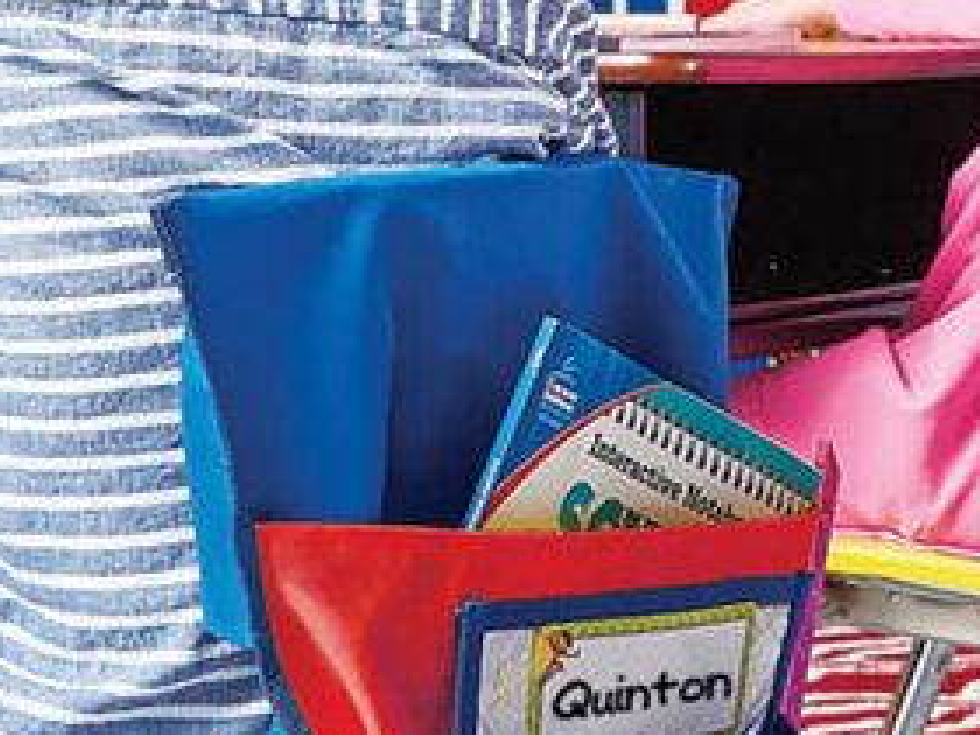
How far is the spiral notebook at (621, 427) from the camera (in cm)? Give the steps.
Edges: (476, 485), (823, 485)
Actual size ≈ 11.2 cm
Size in pixels = 823 - 476 = 347 px
Focal length ≈ 3830 px
Depth = focal length · actual size / size in pixels = 3830 · 11.2 / 347 = 123.6 cm
